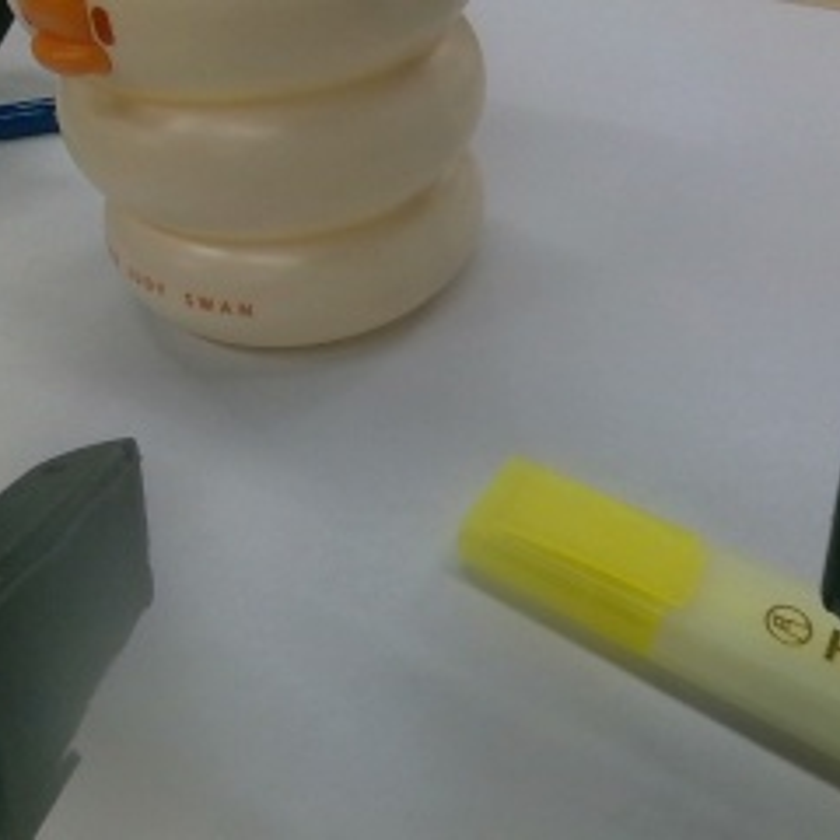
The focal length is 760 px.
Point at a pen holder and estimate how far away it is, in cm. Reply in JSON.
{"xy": [271, 117], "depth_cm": 14.9}
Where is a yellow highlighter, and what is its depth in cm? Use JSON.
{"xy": [701, 621], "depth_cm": 12.5}
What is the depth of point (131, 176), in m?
0.16
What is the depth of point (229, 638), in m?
0.14
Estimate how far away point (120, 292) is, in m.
0.22
